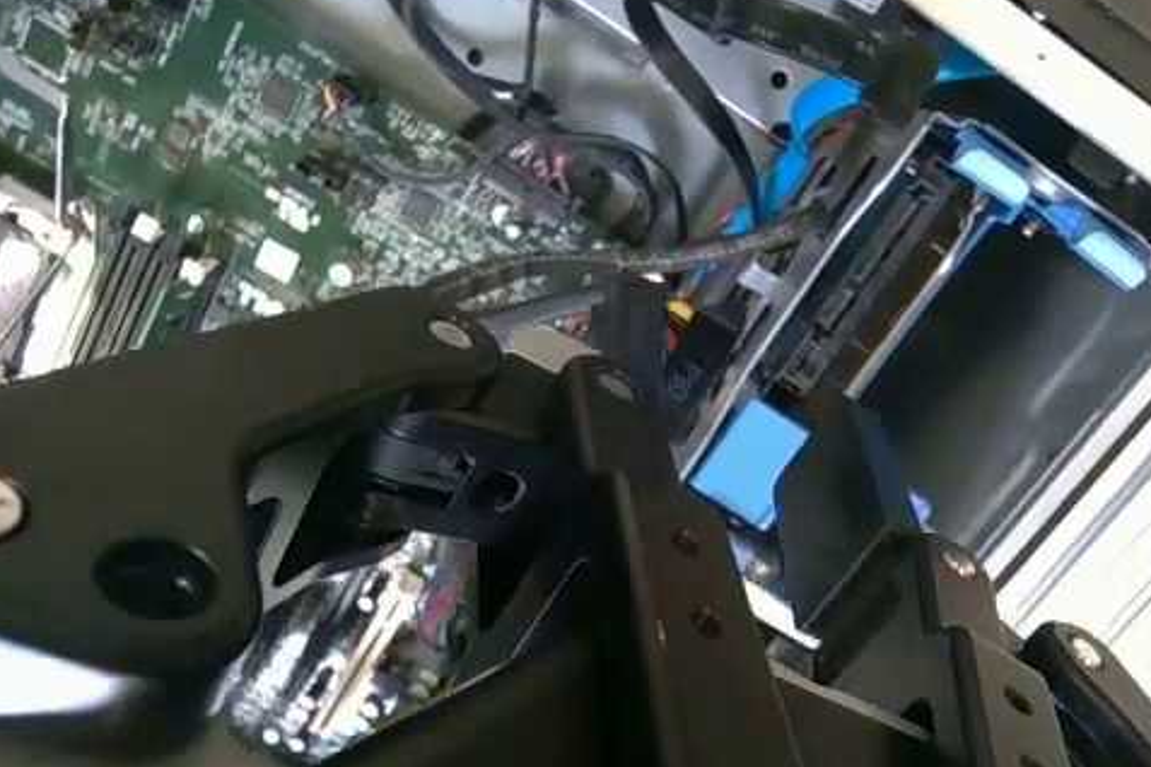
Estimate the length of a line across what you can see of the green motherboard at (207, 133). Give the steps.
Physical span ≈ 13.5 cm
Edges: (86, 324), (281, 19)
Span in pixels = √((281 - 86)² + (324 - 19)²) = 362 px
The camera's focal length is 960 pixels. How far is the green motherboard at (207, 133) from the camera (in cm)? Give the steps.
Distance = focal length × physical span / span in pixels = 960 × 13.5 / 362 = 35.8 cm
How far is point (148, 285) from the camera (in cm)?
33.9
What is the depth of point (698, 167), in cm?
34.4
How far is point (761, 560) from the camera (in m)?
0.24
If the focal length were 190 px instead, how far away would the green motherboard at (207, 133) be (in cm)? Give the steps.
Distance = focal length × physical span / span in pixels = 190 × 13.5 / 362 = 7.1 cm
